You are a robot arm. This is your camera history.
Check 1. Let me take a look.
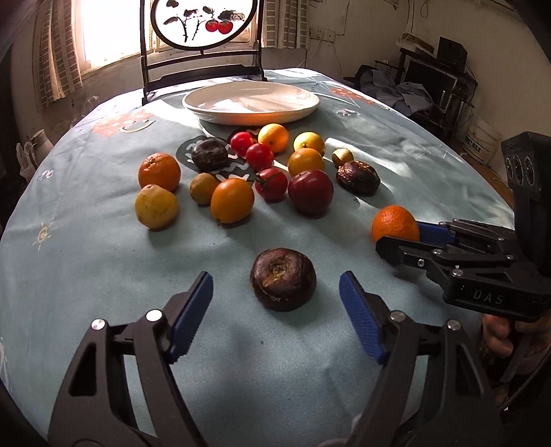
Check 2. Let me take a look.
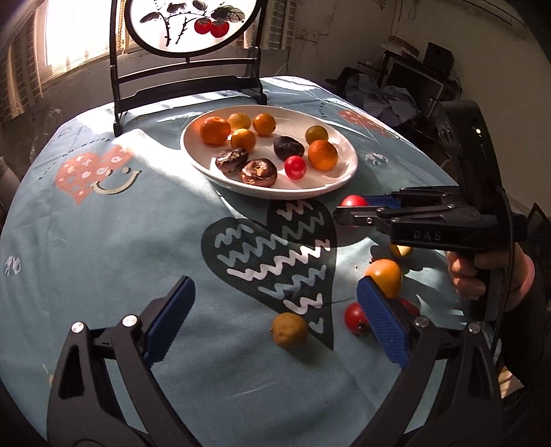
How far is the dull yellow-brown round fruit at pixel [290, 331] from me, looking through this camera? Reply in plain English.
Looking through the camera, the dull yellow-brown round fruit at pixel [290, 331] is about 13.4cm away.

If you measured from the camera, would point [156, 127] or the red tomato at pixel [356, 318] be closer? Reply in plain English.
For point [156, 127] versus the red tomato at pixel [356, 318], closer to the camera is the red tomato at pixel [356, 318].

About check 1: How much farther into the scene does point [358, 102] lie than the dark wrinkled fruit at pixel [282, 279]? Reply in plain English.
The extra depth of point [358, 102] over the dark wrinkled fruit at pixel [282, 279] is 30.8cm.

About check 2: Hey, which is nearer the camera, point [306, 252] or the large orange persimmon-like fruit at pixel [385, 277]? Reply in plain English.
Of point [306, 252] and the large orange persimmon-like fruit at pixel [385, 277], the one in front from the camera's view is the large orange persimmon-like fruit at pixel [385, 277].

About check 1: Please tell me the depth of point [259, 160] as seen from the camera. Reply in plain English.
The depth of point [259, 160] is 21.8cm.

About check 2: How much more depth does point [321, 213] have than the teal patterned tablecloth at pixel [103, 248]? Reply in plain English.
Behind the teal patterned tablecloth at pixel [103, 248], at a greater camera distance, sits point [321, 213], by 7.7cm.

